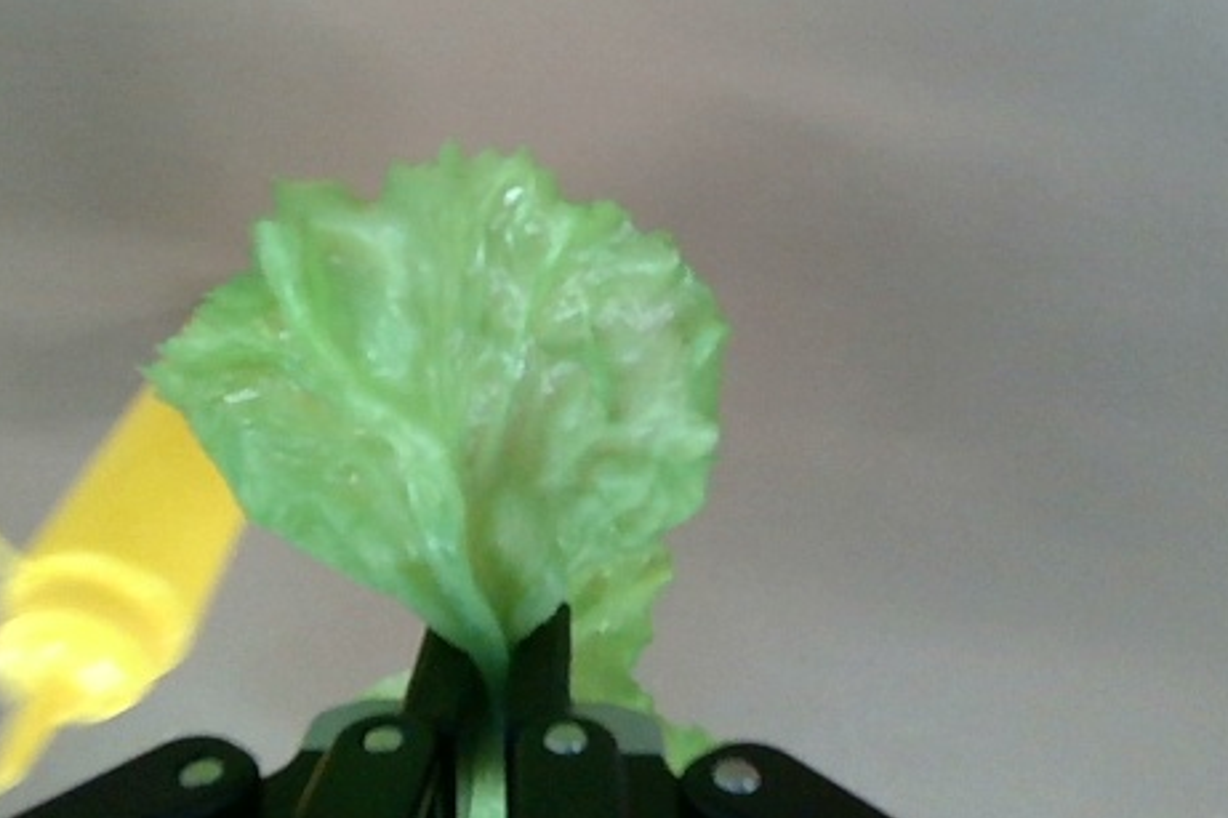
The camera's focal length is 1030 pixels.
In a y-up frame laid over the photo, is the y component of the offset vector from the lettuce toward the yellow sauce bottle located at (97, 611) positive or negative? negative
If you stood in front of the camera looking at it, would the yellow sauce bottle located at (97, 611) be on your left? no
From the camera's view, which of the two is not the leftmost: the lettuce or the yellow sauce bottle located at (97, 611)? the lettuce
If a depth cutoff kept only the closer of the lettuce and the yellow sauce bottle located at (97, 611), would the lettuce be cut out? no
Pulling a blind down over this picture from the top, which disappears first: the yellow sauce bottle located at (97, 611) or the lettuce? the lettuce
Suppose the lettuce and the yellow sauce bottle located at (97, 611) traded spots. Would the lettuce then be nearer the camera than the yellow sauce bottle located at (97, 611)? no
